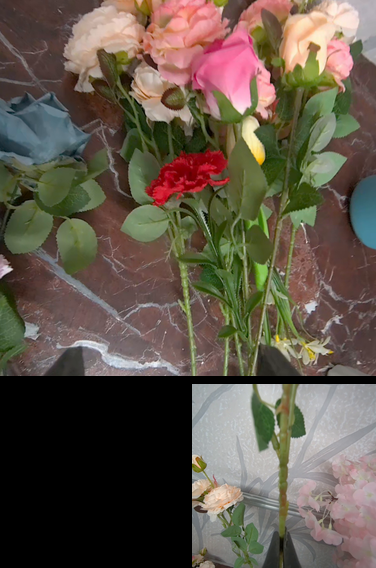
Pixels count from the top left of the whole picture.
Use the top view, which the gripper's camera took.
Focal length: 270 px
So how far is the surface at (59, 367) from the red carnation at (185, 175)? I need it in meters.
Around 0.156 m.
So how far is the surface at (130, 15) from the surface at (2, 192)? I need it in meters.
Around 0.168 m.
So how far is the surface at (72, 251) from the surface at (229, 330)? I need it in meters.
Around 0.156 m.
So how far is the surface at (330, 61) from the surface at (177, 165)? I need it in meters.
Around 0.208 m.
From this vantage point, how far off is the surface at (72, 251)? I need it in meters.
It's about 0.233 m away.
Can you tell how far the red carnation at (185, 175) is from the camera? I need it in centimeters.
It's about 21.6 cm away.
